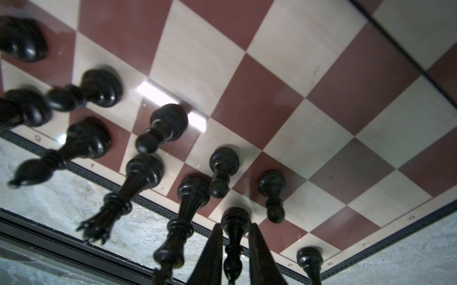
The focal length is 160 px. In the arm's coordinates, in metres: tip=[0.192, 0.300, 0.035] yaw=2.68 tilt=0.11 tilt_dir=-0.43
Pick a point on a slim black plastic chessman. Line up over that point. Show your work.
Slim black plastic chessman: at (145, 167)
Where the gripper would land: (232, 232)
Error right in the picture ~ -0.047 m
Error up in the picture ~ 0.037 m
Picture right, in the arm's axes = (cos(yaw), sin(yaw)) = (cos(2.68), sin(2.68)) = (-0.895, 0.445)
Picture up, in the arm's axes = (-sin(yaw), cos(yaw)) = (-0.445, -0.895)
Move = error right * picture right + error up * picture up = -0.047 * (-0.895, 0.445) + 0.037 * (-0.445, -0.895) = (0.026, -0.054) m
Target = tip + move = (0.192, 0.300) + (0.026, -0.054) = (0.218, 0.246) m
Distance to move = sqrt(0.026**2 + (-0.054)**2) = 0.060 m
Lined up before moving (within 0.02 m)? 0.060 >= 0.02, so no
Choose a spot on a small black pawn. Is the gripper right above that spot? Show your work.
Small black pawn: at (169, 118)
Where the gripper would land: (232, 232)
Error right in the picture ~ -0.029 m
Error up in the picture ~ 0.063 m
Picture right, in the arm's axes = (cos(yaw), sin(yaw)) = (cos(2.68), sin(2.68)) = (-0.895, 0.445)
Picture up, in the arm's axes = (-sin(yaw), cos(yaw)) = (-0.445, -0.895)
Move = error right * picture right + error up * picture up = -0.029 * (-0.895, 0.445) + 0.063 * (-0.445, -0.895) = (-0.002, -0.069) m
Target = tip + move = (0.192, 0.300) + (-0.002, -0.069) = (0.190, 0.231) m
Distance to move = sqrt((-0.002)**2 + (-0.069)**2) = 0.069 m
Lined up (within 0.02 m)? 0.069 >= 0.02, so no
